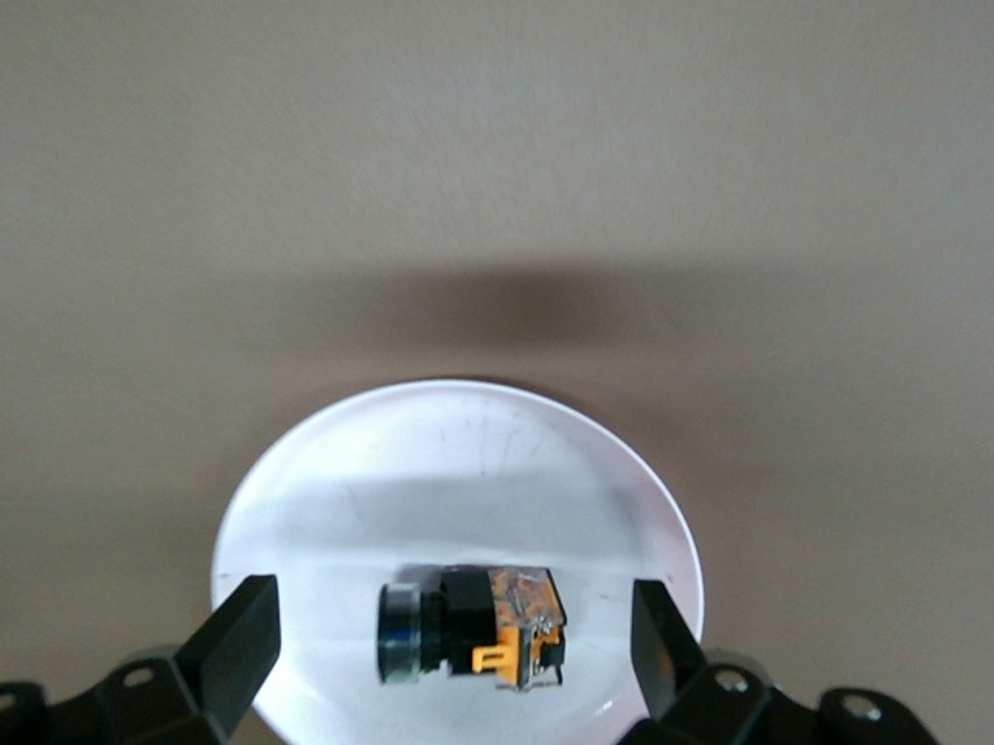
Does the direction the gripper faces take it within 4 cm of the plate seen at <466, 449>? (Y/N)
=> Y
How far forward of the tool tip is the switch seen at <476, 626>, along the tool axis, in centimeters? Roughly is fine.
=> 4
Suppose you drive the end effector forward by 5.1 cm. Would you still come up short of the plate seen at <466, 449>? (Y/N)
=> Y
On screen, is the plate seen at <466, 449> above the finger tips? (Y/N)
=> Y
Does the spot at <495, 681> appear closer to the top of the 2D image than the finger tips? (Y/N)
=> N
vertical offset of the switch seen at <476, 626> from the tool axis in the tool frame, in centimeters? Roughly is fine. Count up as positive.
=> -3
